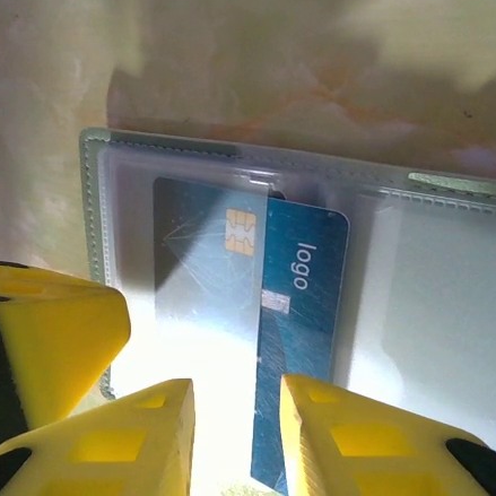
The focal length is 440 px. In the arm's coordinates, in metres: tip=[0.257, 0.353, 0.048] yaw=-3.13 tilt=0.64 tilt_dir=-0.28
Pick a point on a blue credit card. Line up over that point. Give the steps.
Blue credit card: pixel (305, 250)
Going straight down, the gripper lands at: (293, 346)
Gap right in the picture ≈ 0.002 m
Gap up in the picture ≈ 0.026 m
Picture right, in the arm's axes = (cos(yaw), sin(yaw)) = (cos(-3.13), sin(-3.13)) = (-1.000, -0.012)
Picture up, in the arm's axes = (-sin(yaw), cos(yaw)) = (0.012, -1.000)
Move = gap right × picture right + gap up × picture up = 0.002 × (-1.000, -0.012) + 0.026 × (0.012, -1.000) = (-0.002, -0.026) m
Goal = tip + move = (0.257, 0.353) + (-0.002, -0.026) = (0.255, 0.327) m
Distance to move = √((-0.002)² + (-0.026)²) = 0.026 m
Lined up to begin with (within 0.02 m)? 0.026 ≥ 0.02, so no
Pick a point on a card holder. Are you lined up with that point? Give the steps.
Card holder: pixel (460, 329)
Going straight down, the gripper lands at: (293, 346)
Gap right in the picture ≈ 0.037 m
Gap up in the picture ≈ 0.015 m
Picture right, in the arm's axes = (cos(yaw), sin(yaw)) = (cos(-3.13), sin(-3.13)) = (-1.000, -0.012)
Picture up, in the arm's axes = (-sin(yaw), cos(yaw)) = (0.012, -1.000)
Move = gap right × picture right + gap up × picture up = 0.037 × (-1.000, -0.012) + 0.015 × (0.012, -1.000) = (-0.037, -0.015) m
Goal = tip + move = (0.257, 0.353) + (-0.037, -0.015) = (0.220, 0.338) m
Distance to move = √((-0.037)² + (-0.015)²) = 0.040 m
Lined up (within 0.02 m)? 0.040 ≥ 0.02, so no
